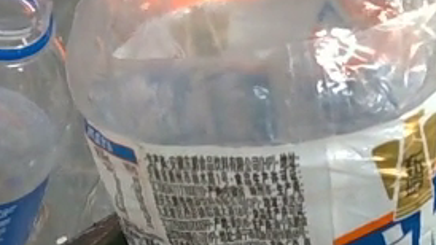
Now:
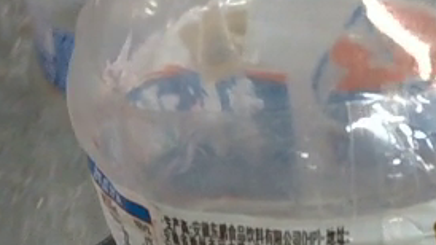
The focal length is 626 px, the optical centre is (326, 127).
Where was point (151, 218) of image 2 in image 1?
moved
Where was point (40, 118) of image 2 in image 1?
out of view
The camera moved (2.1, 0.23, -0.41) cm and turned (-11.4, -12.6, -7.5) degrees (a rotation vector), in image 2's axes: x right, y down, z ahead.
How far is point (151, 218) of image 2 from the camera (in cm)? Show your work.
In image 1: it moved, so can't triangulate
Estimated depth ≈ 7.6 cm
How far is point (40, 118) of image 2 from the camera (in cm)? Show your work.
In image 1: out of view, so can't triangulate
Estimated depth ≈ 37.8 cm
